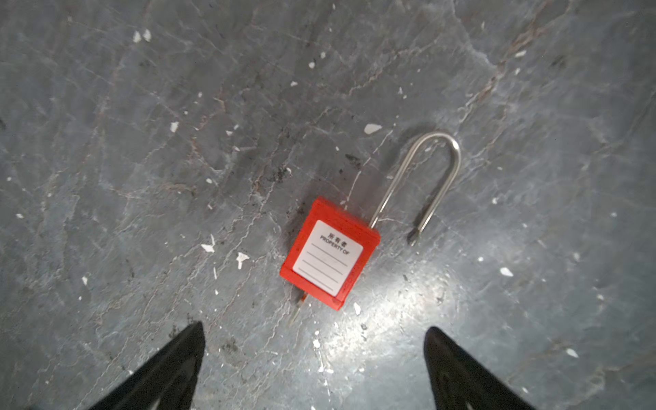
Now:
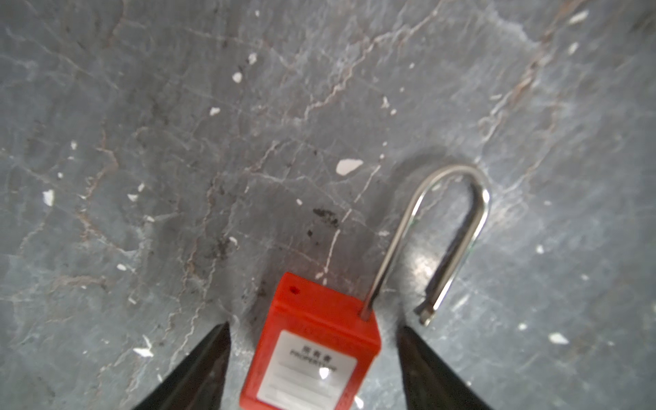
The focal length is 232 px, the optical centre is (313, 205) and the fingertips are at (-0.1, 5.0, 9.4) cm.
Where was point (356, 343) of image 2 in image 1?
[364, 234]
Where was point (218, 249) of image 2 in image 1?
[277, 175]
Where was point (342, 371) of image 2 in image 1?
[352, 254]
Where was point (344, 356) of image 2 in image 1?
[355, 243]
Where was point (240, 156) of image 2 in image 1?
[304, 113]
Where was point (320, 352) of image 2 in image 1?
[340, 239]
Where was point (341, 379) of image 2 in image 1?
[351, 260]
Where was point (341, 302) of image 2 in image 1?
[356, 219]
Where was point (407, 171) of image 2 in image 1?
[409, 135]
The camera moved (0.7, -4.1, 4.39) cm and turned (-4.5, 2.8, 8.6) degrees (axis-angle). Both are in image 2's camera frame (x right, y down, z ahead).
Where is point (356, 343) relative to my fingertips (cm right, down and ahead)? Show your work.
Same point in image 1: (364, 234)
Lens distortion: small
Corrected for the turn = (364, 234) rotated by (4.5, -2.8, -8.6) degrees = (354, 209)
Parallax in y = 209 - 343 = -134 px
Pixels from centre = 209 - 205 = 4 px
Depth = (focal length * move down - pixels from centre * move ahead) / parallax = (232 * (-4.1) - 4 * 4.39) / (-134) = (-951.2 - 17.56) / (-134) = -968.76 / (-134) = 7.2 cm
Right of the camera ~ 1.3 cm
Down from the camera ~ 4.0 cm
Offset = (right, down, depth) - fingertips = (1.3, 4.0, 7.2) - (-0.1, 5.0, 9.4) = (1.4, -1.0, -2.2) cm
Would the fingertips close on that exact spot? no
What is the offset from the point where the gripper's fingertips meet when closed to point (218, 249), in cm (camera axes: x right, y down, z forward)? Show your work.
Same point in image 1: (277, 175)
Lens distortion: small
Corrected for the turn = (277, 175) rotated by (4.5, -2.8, -8.6) degrees = (259, 163)
Parallax in y = 163 - 249 = -86 px
Pixels from centre = 163 - 205 = -42 px
Depth = (focal length * move down - pixels from centre * move ahead) / parallax = (232 * (-4.1) - (-42) * 4.39) / (-86) = (-951.2 - (-184.38)) / (-86) = -766.82 / (-86) = 8.9 cm
Right of the camera = (x - centre x) * depth / focal length = (218 - 313) * 8.9 / 232 = -3.6 cm
Down from the camera = (y - centre y) * depth / focal length = (249 - 205) * 8.9 / 232 = 1.7 cm
Offset = (right, down, depth) - fingertips = (-3.6, 1.7, 8.9) - (-0.1, 5.0, 9.4) = (-3.5, -3.3, -0.5) cm
Would the fingertips close on that exact spot? no
